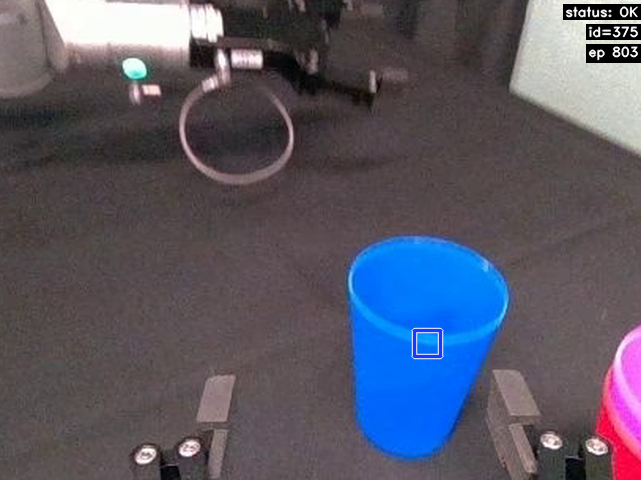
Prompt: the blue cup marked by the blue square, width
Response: about 5.5 cm

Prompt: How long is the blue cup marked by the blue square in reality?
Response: about 9.7 cm

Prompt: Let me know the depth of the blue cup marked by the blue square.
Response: about 22.4 cm

